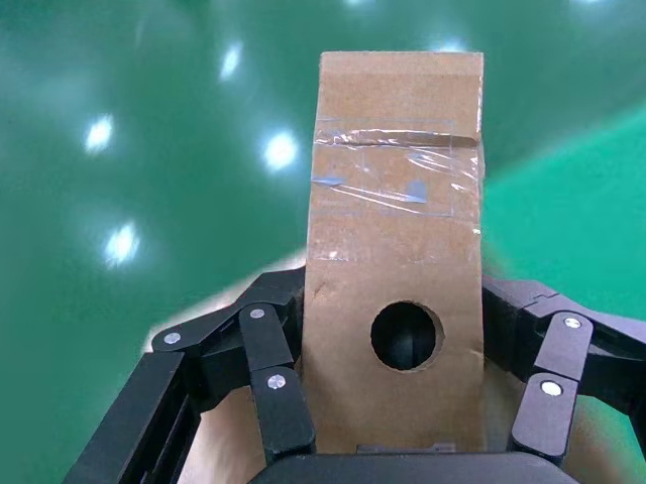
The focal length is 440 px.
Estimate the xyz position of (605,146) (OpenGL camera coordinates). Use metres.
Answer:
(0.384, 0.130, -0.570)

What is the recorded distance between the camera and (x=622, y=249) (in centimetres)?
51.8

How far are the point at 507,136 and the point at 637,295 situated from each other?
0.271 meters

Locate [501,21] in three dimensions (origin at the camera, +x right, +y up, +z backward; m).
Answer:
(0.290, 0.358, -0.694)

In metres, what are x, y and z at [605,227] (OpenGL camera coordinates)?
(0.360, 0.019, -0.535)

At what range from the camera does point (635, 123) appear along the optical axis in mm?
572

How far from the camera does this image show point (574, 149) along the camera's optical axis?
580 millimetres

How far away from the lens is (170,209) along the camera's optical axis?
71.0 cm

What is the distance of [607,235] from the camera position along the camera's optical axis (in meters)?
0.529

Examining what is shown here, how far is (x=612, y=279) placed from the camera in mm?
509

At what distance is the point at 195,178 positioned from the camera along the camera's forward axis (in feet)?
2.359

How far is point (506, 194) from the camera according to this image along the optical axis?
0.584m

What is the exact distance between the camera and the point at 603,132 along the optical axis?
1.901 feet
